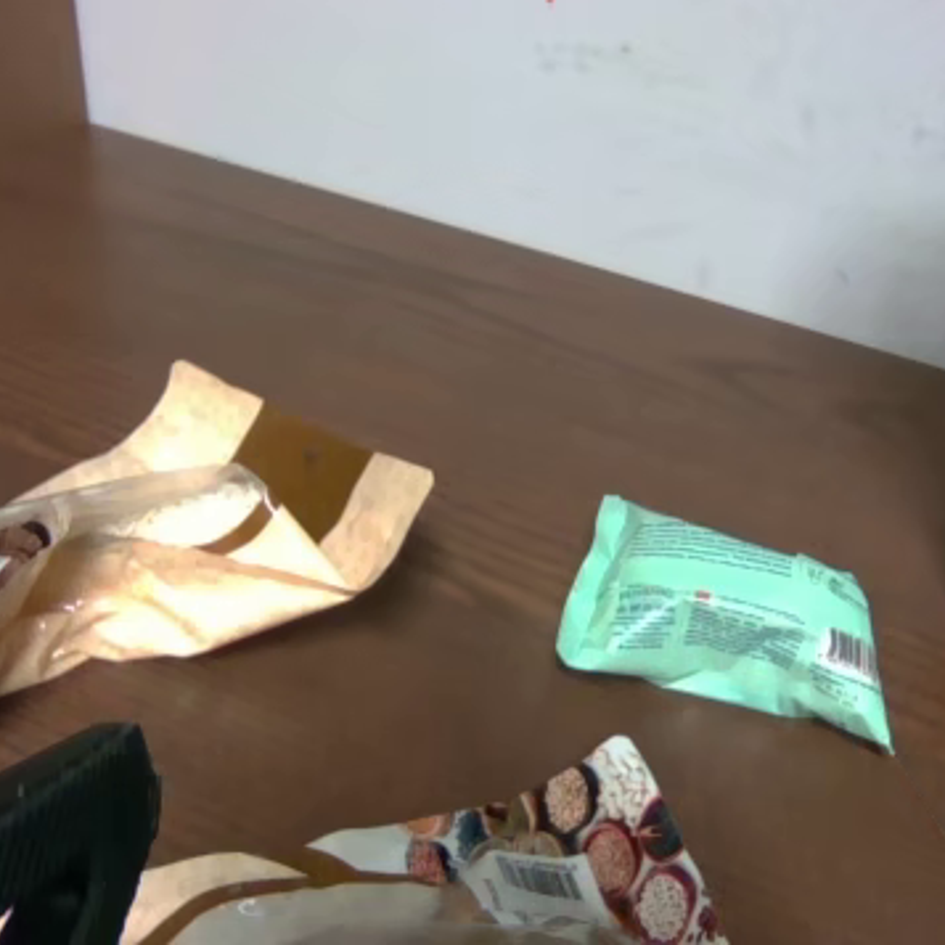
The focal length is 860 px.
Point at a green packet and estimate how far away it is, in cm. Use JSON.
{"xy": [710, 615], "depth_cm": 30.5}
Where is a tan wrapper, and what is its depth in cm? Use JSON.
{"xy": [205, 551], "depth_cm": 27.5}
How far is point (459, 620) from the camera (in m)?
0.326
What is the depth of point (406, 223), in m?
0.627
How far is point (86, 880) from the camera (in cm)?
6.6
